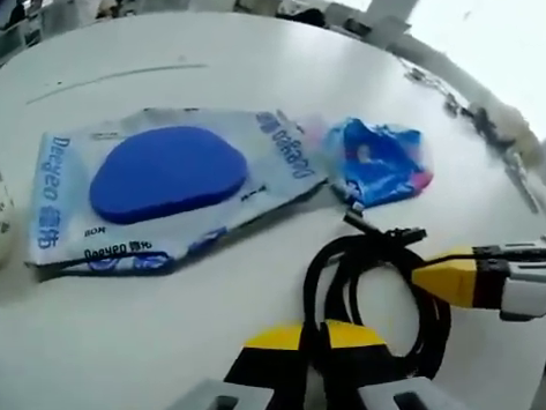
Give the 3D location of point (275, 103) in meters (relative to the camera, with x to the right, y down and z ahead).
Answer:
(0.000, -0.116, 0.262)

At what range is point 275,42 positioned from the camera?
0.46 m

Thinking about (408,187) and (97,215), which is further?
(408,187)

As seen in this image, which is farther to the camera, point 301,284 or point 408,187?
point 408,187

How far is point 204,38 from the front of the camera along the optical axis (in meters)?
0.39

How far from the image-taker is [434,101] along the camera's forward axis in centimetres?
56.2

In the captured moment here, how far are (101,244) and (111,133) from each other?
0.09 metres

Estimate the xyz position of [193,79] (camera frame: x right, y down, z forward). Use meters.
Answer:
(-0.103, -0.155, 0.264)

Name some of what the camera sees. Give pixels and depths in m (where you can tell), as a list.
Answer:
- coiled black cable (375, 281)
- blue plastic bag (381, 159): 0.219 m
- white table (87, 338)

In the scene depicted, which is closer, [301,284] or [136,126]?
[301,284]

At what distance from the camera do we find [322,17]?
1838mm

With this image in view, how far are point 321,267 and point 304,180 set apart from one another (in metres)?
0.06

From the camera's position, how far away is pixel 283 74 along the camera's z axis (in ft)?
1.08

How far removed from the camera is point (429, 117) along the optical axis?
424 mm

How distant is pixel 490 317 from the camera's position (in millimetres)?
144

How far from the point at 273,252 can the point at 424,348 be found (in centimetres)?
11.9

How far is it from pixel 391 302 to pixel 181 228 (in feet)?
0.46

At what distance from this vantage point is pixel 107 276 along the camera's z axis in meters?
0.11
